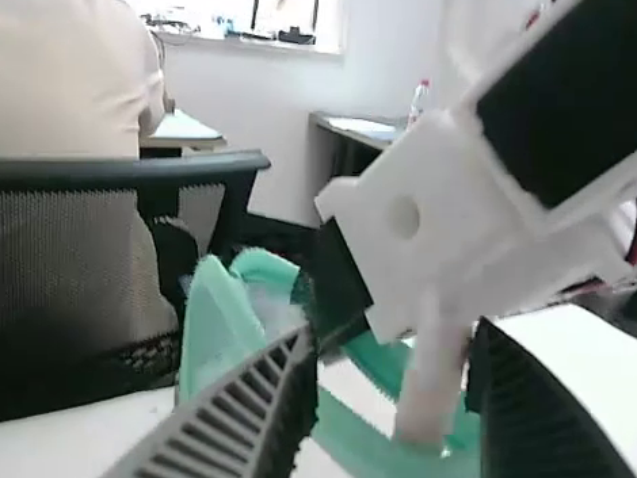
depth from camera for pixel (16, 368)
Measure in millimeters. Reply in plain English.
It's roughly 625mm from the lens.
depth from camera for pixel (580, 114)
Measure in millimeters. Reply in plain English.
It's roughly 118mm from the lens.
depth from camera for pixel (77, 340)
Measure in millimeters. Reply in plain English.
It's roughly 642mm from the lens.
depth from camera for pixel (588, 100)
Measure in millimeters. Reply in plain English.
It's roughly 116mm from the lens.
depth from camera for pixel (175, 473)
Measure in millimeters. Reply in plain English.
It's roughly 86mm from the lens.
depth from camera for pixel (350, 381)
Measure in millimeters. Reply in plain English.
It's roughly 574mm from the lens.
If you measured straight from pixel (588, 100) to pixel (77, 340) with a ruler, what would you get, in millimeters? Reply in plain English.
About 617mm apart.
